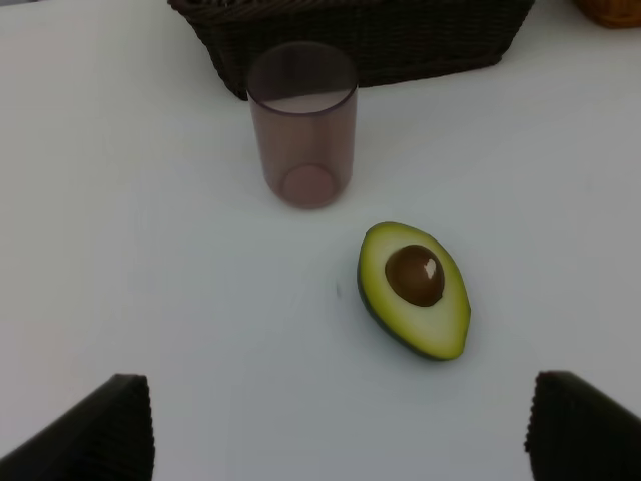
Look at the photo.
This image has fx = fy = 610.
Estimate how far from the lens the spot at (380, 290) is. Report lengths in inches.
14.4
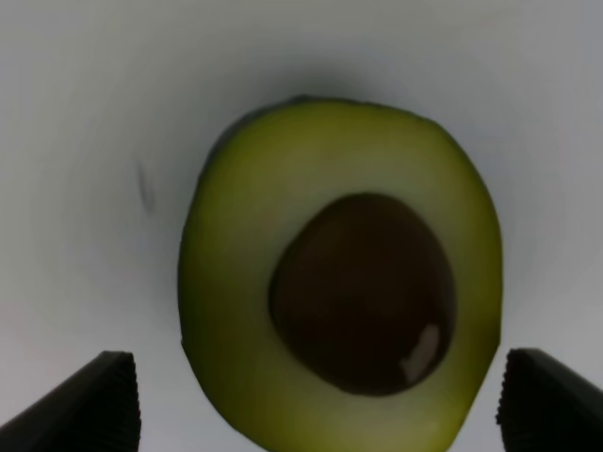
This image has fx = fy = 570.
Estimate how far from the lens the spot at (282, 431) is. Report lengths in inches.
4.6
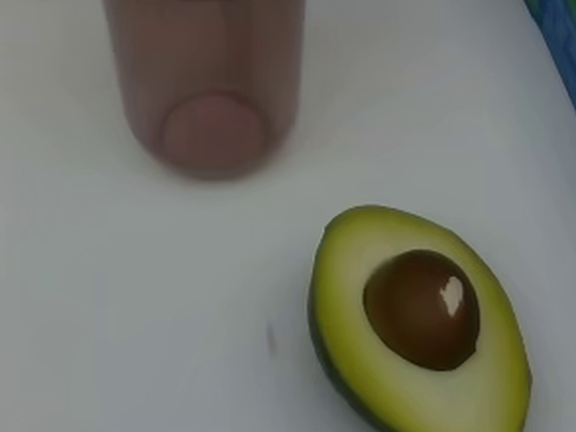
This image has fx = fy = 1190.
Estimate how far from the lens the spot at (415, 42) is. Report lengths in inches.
18.6
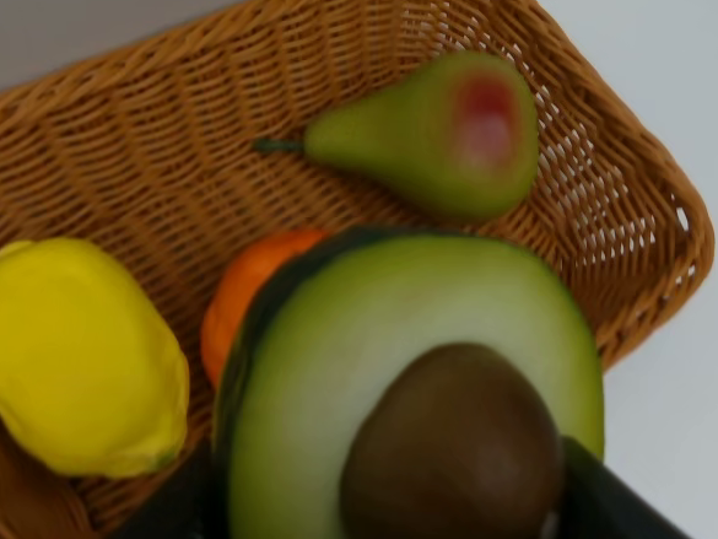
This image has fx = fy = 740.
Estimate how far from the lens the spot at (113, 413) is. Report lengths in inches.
8.7
